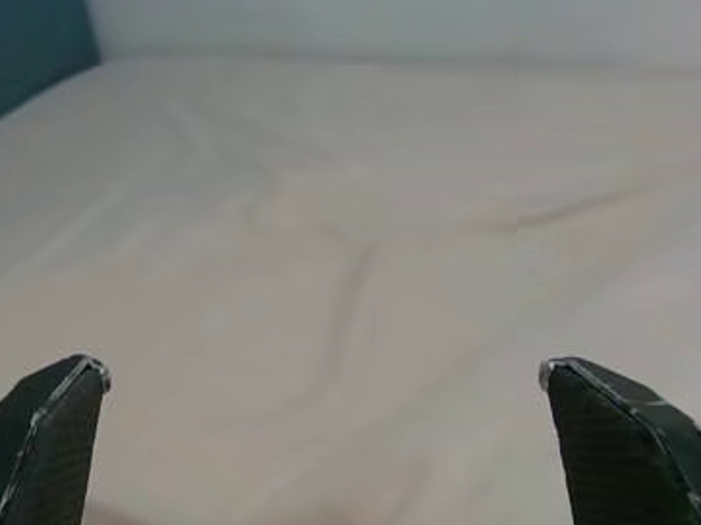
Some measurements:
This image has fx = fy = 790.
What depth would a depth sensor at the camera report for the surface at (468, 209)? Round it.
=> ~31 inches.
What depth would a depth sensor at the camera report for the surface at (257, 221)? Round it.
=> ~32 inches.
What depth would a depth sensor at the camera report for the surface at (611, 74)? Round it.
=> ~40 inches.
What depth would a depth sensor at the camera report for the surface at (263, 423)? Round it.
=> ~22 inches.
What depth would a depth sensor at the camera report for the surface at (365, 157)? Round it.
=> ~35 inches.
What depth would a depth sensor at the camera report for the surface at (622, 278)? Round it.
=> ~25 inches.
